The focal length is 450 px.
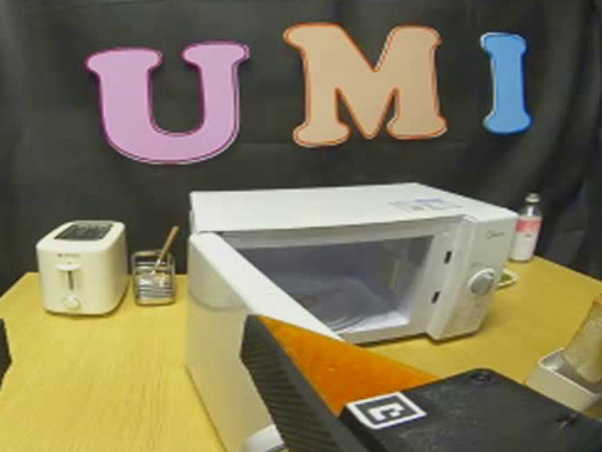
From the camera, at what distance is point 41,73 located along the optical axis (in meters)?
0.685

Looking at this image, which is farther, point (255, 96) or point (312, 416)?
point (255, 96)

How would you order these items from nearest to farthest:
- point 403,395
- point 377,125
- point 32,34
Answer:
1. point 403,395
2. point 32,34
3. point 377,125

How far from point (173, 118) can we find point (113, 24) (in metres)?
0.243

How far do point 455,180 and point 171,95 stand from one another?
678 millimetres

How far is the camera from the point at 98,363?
1.804 ft

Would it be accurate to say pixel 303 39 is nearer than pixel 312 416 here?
No

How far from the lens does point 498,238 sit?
0.522 metres

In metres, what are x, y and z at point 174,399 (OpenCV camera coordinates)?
(-0.134, 0.247, 0.498)

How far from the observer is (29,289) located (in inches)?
29.09

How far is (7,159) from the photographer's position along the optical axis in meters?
0.710

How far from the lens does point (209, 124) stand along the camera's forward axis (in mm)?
814

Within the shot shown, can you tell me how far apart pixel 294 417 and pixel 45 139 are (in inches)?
32.32

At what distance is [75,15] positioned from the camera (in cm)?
67.4

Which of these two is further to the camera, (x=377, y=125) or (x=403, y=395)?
(x=377, y=125)

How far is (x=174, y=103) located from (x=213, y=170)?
0.165 metres

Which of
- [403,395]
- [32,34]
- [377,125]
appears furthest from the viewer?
[377,125]

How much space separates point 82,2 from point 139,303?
2.181 ft

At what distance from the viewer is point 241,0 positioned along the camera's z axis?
2.511ft

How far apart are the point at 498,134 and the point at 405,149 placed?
295mm

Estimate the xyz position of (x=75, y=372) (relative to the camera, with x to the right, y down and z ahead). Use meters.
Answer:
(-0.281, 0.237, 0.518)

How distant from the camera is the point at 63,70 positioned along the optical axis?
698 mm

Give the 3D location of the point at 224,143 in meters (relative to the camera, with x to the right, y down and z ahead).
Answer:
(-0.145, -0.179, 0.835)
